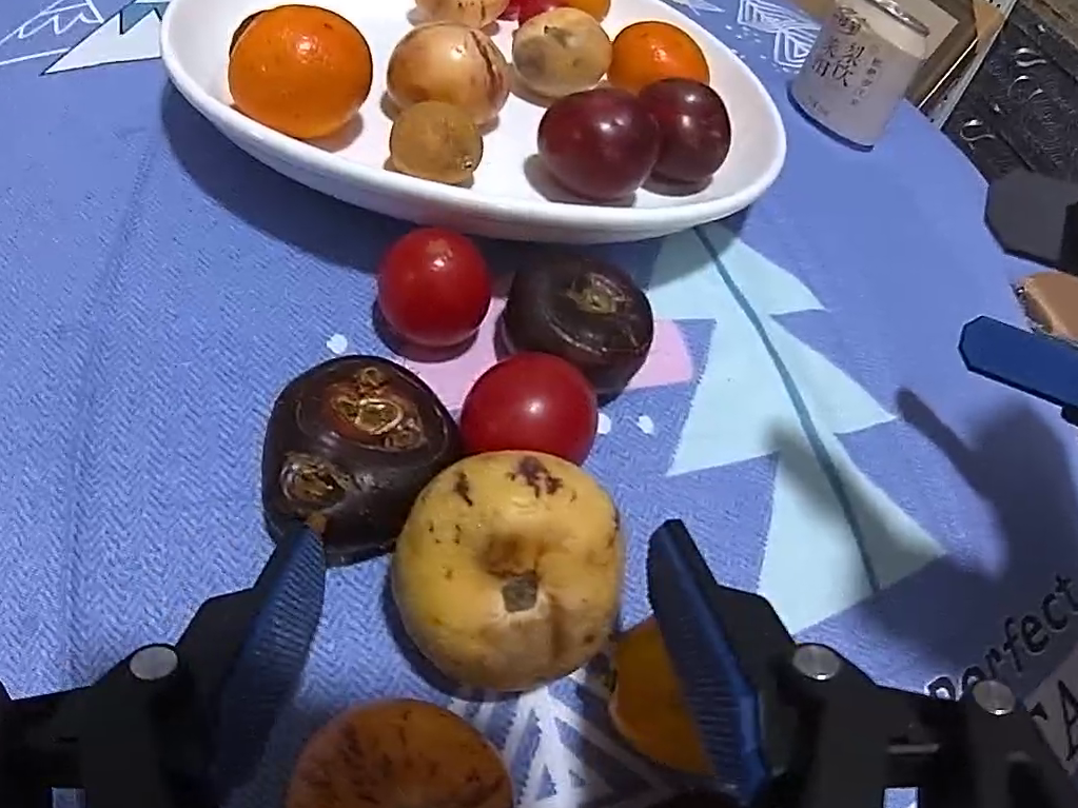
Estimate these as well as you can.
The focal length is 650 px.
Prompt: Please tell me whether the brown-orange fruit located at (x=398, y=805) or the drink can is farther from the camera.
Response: Farther: the drink can

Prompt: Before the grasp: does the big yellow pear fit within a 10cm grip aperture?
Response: Yep

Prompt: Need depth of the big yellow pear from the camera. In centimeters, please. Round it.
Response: 10cm.

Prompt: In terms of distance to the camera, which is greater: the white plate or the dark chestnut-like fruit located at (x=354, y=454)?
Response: The white plate, by depth.

